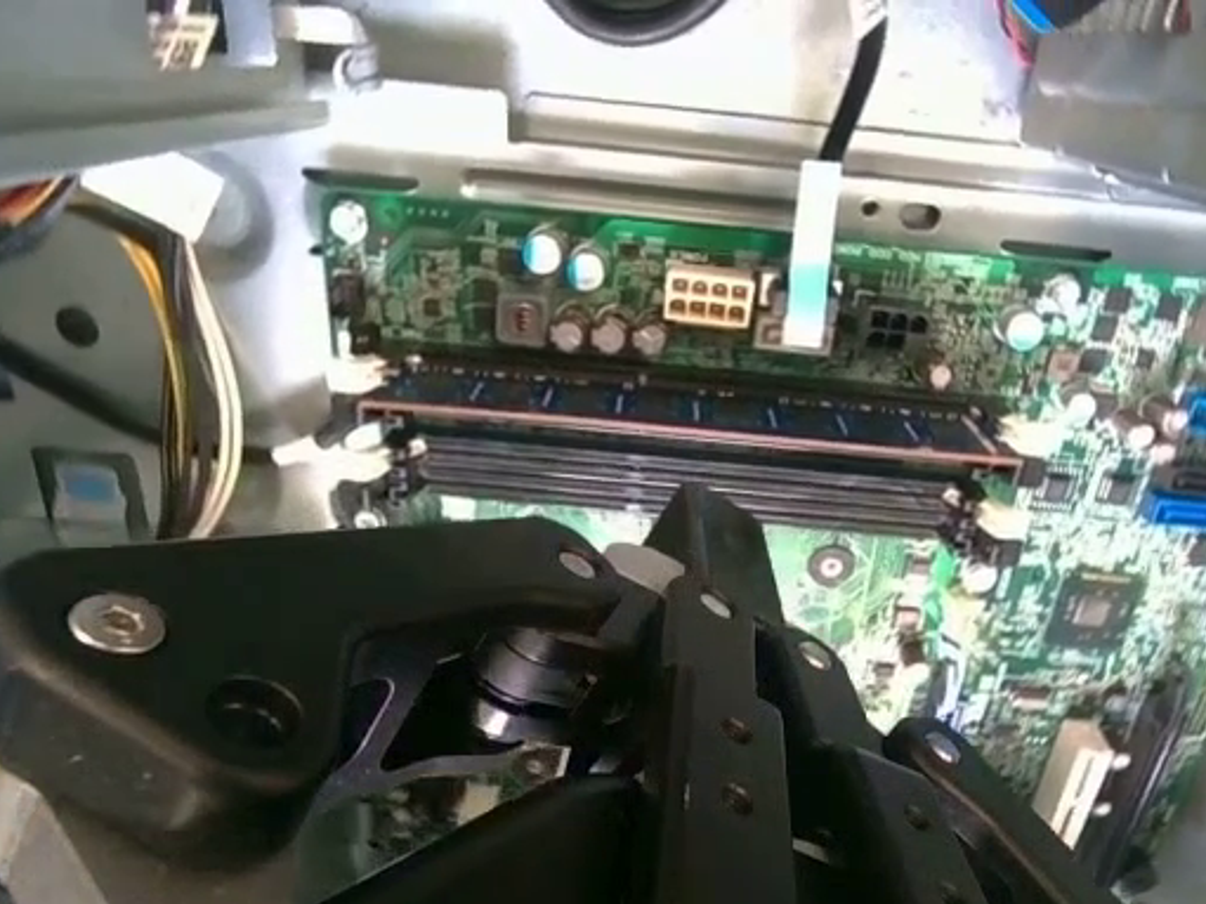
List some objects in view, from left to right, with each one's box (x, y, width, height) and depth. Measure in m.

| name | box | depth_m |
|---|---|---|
| black RAM module | [361, 354, 661, 123] | 0.193 |
| black RAM module | [420, 422, 552, 116] | 0.222 |
| black cable with connector | [819, 17, 68, 146] | 0.186 |

